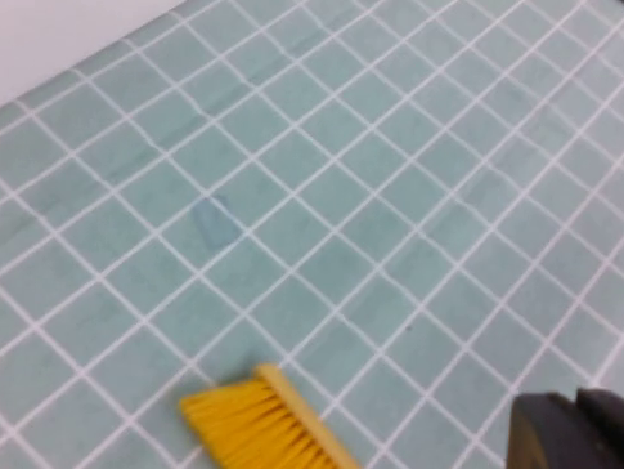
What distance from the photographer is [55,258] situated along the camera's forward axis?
0.51 m

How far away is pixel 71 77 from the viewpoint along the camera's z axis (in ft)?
1.93

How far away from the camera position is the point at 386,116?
64.5 cm

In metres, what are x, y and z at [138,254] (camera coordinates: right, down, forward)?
(-0.118, 0.014, 0.523)

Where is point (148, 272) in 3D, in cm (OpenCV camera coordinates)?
(-11.0, 2.6, 51.7)

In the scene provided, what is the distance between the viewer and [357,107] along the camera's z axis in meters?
0.64

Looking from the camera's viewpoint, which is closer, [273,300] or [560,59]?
[273,300]

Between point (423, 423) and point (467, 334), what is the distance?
0.08 meters

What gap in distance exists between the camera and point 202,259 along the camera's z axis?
531 mm

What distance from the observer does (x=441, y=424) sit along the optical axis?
504mm

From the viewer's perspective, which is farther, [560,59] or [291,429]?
[560,59]

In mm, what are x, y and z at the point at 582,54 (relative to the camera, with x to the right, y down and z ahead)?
(252, -168, 745)

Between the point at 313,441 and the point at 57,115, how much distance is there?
303 millimetres

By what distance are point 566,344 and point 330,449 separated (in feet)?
0.67

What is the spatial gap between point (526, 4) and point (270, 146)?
33.0cm

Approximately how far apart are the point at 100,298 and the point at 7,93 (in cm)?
16.5

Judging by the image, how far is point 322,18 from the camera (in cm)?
69.3

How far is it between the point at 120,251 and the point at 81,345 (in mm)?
73

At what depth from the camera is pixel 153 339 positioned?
1.612 feet

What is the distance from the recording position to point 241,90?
625 millimetres
